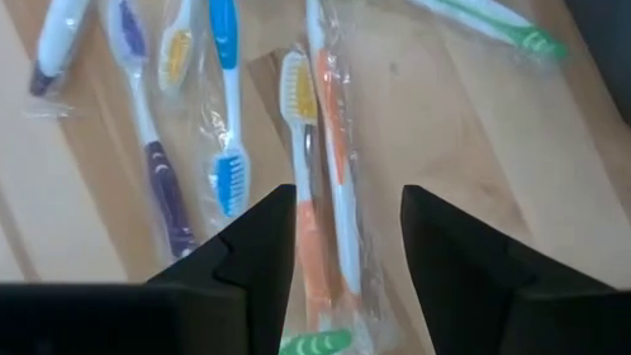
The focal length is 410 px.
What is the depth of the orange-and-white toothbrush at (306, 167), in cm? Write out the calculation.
Actual size ≈ 12.6 cm
Edges: (292, 52), (326, 329)
Size in pixels = √((326 − 292)² + (329 − 52)²) = 279 px
Depth = focal length × actual size / size in pixels = 410 × 12.6 / 279 = 18.5 cm
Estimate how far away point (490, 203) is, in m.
0.187
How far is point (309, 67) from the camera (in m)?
0.187
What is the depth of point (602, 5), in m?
0.187
